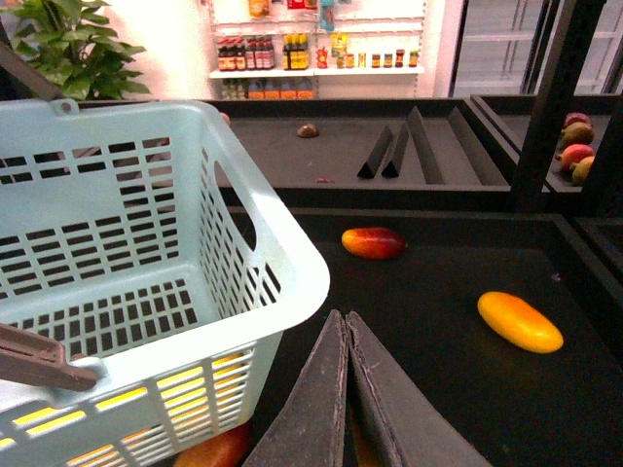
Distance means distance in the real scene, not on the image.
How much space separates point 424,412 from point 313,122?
1485 mm

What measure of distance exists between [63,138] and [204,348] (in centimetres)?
27.6

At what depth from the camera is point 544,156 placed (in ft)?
2.38

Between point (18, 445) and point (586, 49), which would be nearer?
point (18, 445)

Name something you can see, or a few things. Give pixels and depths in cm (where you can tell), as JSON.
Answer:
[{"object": "yellow-orange mango", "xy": [521, 323], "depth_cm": 55.8}, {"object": "dark counter", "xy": [438, 293]}]

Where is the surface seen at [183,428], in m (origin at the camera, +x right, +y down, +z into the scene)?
(-0.090, 0.133, 0.269)

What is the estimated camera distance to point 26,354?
0.14 meters

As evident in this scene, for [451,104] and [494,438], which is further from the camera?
[451,104]

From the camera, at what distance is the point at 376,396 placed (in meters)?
0.07

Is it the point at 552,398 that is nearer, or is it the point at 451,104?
the point at 552,398

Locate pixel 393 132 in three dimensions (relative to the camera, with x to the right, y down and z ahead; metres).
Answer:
(0.288, -0.371, 1.359)

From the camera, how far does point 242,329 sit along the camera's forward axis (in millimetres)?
182

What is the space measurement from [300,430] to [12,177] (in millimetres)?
390

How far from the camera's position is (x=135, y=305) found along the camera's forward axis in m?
0.43

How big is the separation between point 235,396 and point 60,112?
0.28 m

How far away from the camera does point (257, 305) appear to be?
0.994ft

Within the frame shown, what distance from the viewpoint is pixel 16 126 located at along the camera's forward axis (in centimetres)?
32.1

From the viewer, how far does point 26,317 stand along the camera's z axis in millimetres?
404
